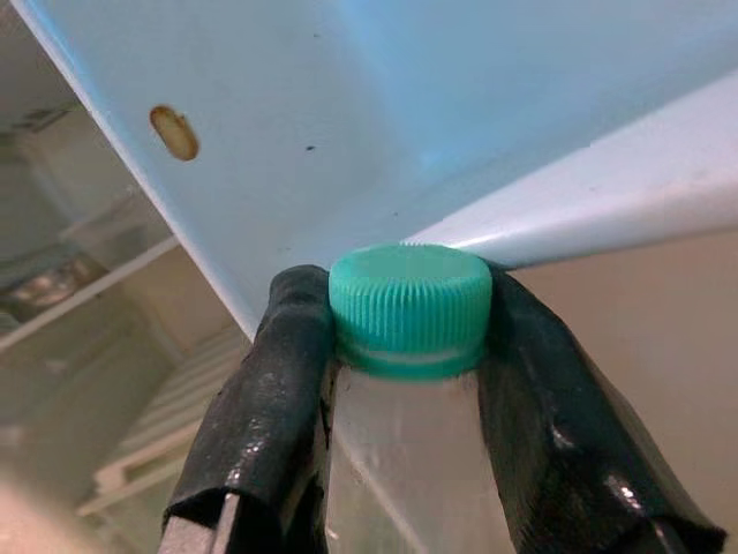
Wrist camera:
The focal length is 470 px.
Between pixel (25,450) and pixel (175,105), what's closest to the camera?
pixel (175,105)
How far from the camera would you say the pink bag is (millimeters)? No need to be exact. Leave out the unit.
No pink bag in this image
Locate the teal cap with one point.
(412,298)
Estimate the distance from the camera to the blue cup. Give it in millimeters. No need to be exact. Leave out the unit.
Not in this picture
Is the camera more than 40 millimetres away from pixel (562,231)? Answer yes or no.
Yes
